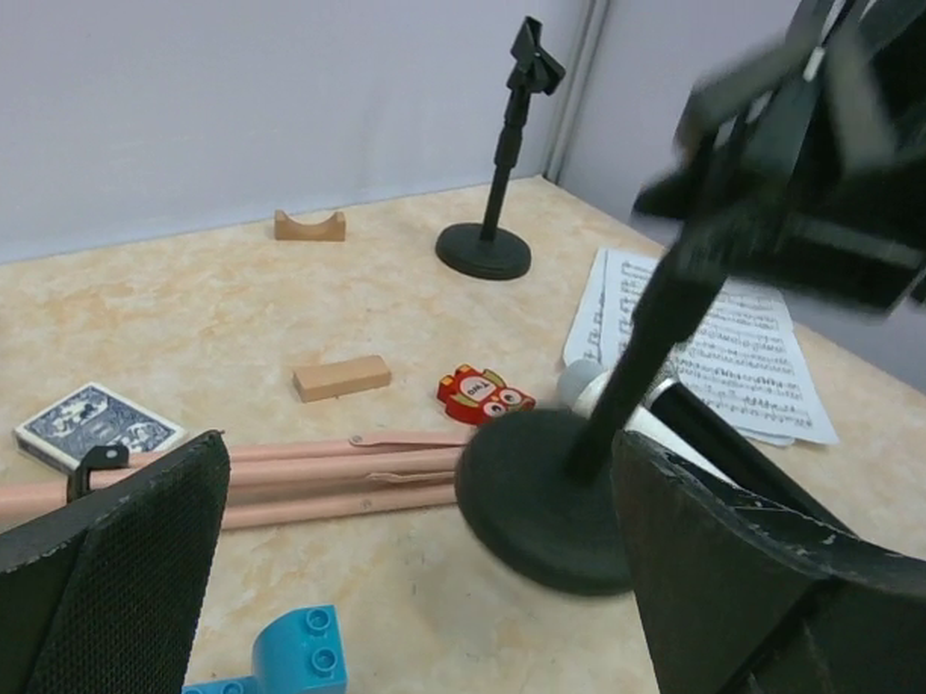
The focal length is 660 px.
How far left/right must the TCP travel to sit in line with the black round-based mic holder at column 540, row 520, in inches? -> right: 2.1
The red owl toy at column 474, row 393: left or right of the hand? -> right
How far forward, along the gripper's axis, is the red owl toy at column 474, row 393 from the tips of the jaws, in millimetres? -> 238
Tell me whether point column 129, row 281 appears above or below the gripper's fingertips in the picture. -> above
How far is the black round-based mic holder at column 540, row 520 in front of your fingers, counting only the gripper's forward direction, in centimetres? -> 5.1
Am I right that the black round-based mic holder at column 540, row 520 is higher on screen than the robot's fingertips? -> no
